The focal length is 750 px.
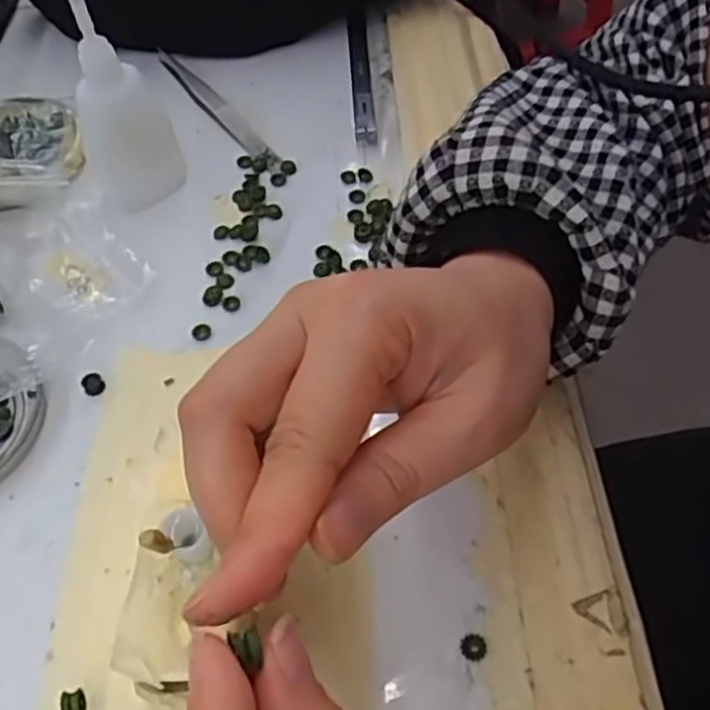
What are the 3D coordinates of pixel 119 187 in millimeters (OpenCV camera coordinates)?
(-116, -83, 369)

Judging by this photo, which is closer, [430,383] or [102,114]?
[430,383]

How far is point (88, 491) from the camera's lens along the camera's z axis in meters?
0.29

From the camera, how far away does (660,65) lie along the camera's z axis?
32.9 centimetres

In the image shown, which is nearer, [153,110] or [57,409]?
[57,409]

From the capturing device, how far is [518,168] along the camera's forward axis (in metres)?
0.25

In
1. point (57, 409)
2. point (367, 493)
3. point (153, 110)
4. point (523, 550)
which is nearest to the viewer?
point (367, 493)

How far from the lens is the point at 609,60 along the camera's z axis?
1.148 feet

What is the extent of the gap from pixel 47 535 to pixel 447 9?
365mm

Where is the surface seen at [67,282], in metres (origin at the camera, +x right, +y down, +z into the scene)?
(-0.133, -0.033, 0.346)

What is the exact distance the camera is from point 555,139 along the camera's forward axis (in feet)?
0.98

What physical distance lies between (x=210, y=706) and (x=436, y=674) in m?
0.12

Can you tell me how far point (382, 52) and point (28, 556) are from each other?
1.072 ft

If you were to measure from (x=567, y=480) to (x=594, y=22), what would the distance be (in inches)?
56.73

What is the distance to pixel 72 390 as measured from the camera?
12.28 inches

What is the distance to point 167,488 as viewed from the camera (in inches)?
9.88

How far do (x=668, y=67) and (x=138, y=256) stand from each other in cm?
25.2

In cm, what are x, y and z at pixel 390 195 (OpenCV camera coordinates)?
(1.8, -7.9, 36.7)

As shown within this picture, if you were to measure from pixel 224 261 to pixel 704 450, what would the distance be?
0.34 metres

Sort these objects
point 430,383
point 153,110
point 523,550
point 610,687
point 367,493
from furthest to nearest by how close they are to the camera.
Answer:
point 153,110 → point 523,550 → point 610,687 → point 430,383 → point 367,493

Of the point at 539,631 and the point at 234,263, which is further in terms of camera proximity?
the point at 234,263

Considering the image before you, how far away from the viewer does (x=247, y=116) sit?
0.41m

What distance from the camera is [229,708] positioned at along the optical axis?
14.0 centimetres
